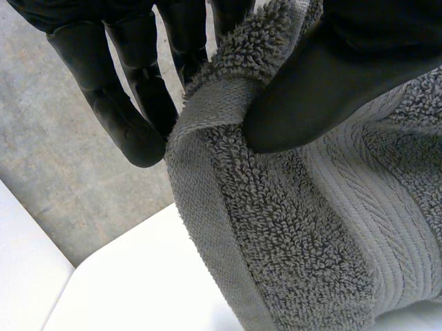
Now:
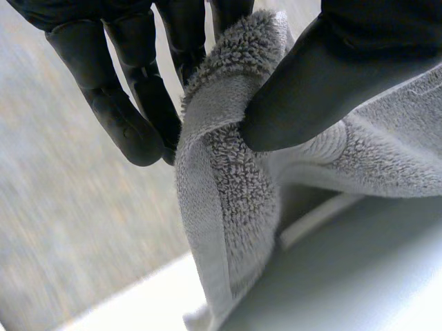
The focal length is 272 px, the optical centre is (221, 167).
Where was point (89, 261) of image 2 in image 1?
[117, 193]
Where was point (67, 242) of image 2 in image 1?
[96, 177]
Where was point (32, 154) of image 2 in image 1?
[56, 100]
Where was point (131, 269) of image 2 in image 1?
[154, 200]
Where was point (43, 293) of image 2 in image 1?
[83, 220]
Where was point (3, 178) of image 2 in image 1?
[35, 122]
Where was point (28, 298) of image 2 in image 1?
[71, 224]
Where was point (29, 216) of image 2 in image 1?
[61, 155]
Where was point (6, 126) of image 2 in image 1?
[29, 75]
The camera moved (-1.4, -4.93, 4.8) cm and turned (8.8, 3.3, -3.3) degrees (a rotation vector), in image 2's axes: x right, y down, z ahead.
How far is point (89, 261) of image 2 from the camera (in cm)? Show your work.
Match in image 1: (117, 193)
Lens distortion: small
Corrected for the turn = (117, 193) rotated by (-8.8, -3.3, 3.3) degrees = (93, 230)
Shift in y = 230 - 261 = -31 px
Pixels from centre = 230 - 167 = 63 px
Depth = (focal length * move down - pixels from centre * move ahead) / shift = (272 * (-4.93) - 63 * 4.8) / (-31) = (-1340.96 - 302.4) / (-31) = -1643.36 / (-31) = 53.0 cm
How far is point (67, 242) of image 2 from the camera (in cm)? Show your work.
Match in image 1: (96, 177)
Lens distortion: small
Corrected for the turn = (96, 177) rotated by (-8.8, -3.3, 3.3) degrees = (73, 212)
Shift in y = 212 - 242 = -30 px
Pixels from centre = 212 - 167 = 45 px
Depth = (focal length * move down - pixels from centre * move ahead) / shift = (272 * (-4.93) - 45 * 4.8) / (-30) = (-1340.96 - 216) / (-30) = -1556.96 / (-30) = 51.9 cm
